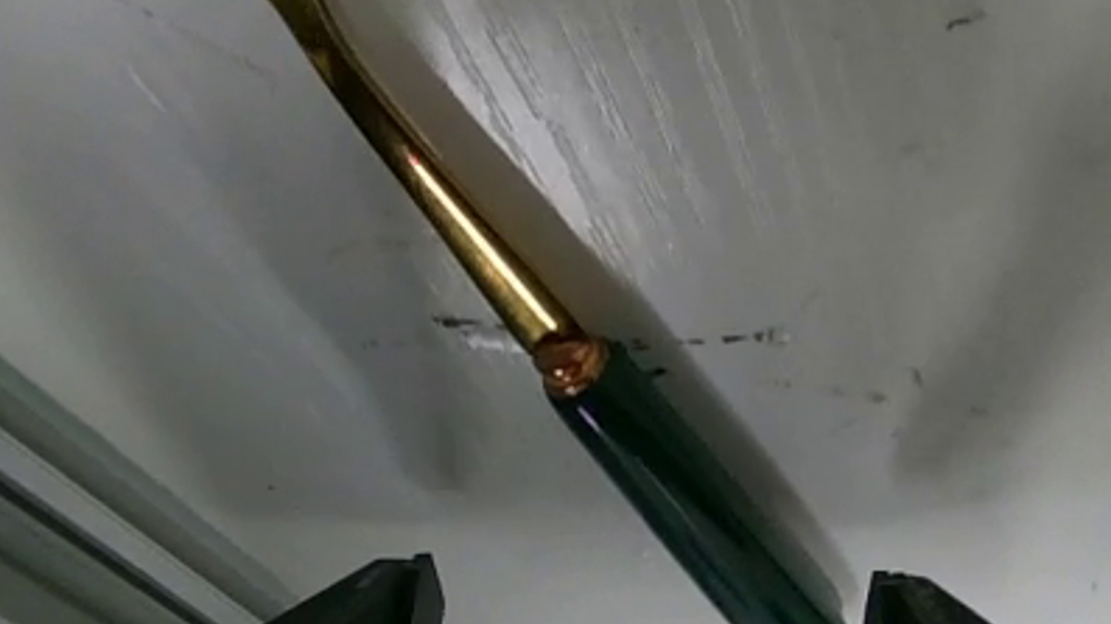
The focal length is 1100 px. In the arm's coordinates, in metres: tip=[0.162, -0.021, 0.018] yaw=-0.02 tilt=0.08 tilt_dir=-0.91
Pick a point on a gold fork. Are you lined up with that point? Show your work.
Gold fork: pixel (437, 205)
Going straight down, the gripper lands at: (642, 506)
Offset right in the image ≈ -0.018 m
Offset up in the image ≈ 0.060 m
Image right, in the arm's axes = (cos(yaw), sin(yaw)) = (cos(-0.02), sin(-0.02)) = (1.000, -0.020)
Image up, in the arm's axes = (-sin(yaw), cos(yaw)) = (0.020, 1.000)
Move = offset right · image right + offset up · image up = -0.018 · (1.000, -0.020) + 0.060 · (0.020, 1.000) = (-0.017, 0.060) m
Target = tip + move = (0.162, -0.021) + (-0.017, 0.060) = (0.145, 0.039) m
Distance to move = √((-0.017)² + 0.060²) = 0.062 m
Lined up (within 0.02 m)? 0.062 ≥ 0.02, so no
